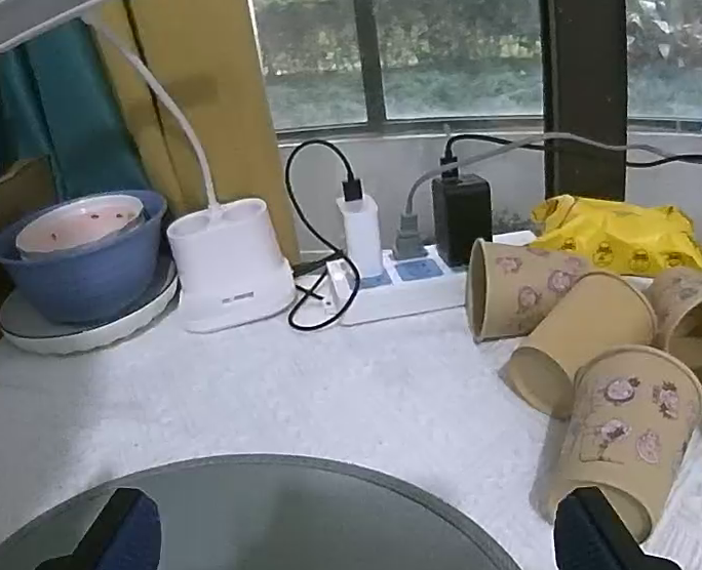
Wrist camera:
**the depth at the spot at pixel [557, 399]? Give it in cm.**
36.5

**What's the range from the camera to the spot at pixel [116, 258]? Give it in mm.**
499

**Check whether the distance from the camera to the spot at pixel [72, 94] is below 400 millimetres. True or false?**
False.

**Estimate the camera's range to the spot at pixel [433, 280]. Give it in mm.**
506

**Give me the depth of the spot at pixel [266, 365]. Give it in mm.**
466

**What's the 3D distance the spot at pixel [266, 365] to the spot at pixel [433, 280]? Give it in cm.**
14.9

